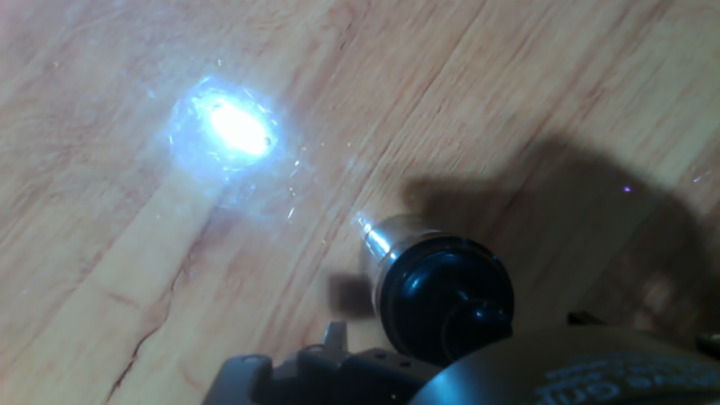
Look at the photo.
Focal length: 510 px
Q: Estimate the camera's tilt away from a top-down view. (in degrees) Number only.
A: 7
